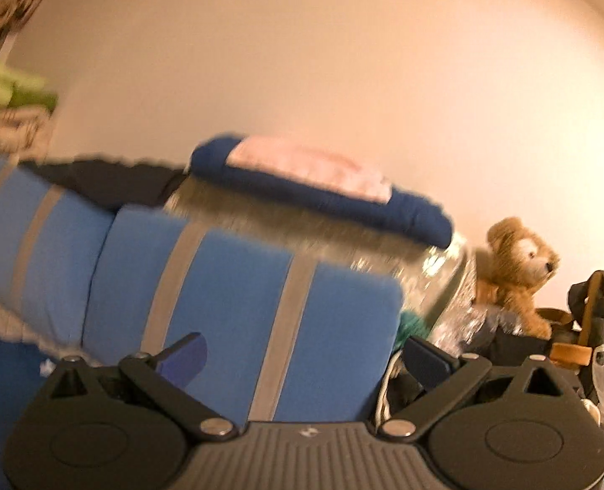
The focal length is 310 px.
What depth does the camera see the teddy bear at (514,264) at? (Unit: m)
Approximately 0.635 meters.

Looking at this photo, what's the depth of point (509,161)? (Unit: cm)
74.3 centimeters or so.

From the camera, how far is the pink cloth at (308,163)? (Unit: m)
Around 0.612 meters.

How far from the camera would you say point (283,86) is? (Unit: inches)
I'd say 30.6 inches.

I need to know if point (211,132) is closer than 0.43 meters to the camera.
Nope.

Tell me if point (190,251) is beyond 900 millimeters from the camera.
Nope.

